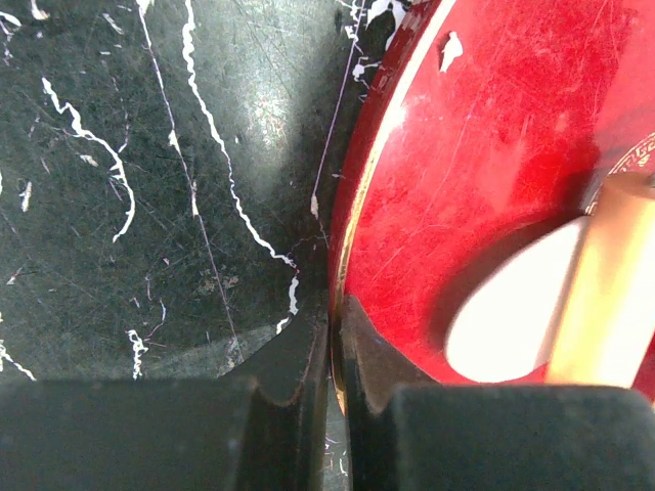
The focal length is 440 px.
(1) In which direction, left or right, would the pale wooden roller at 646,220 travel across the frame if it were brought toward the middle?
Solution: left
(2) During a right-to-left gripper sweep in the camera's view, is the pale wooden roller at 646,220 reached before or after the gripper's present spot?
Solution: before
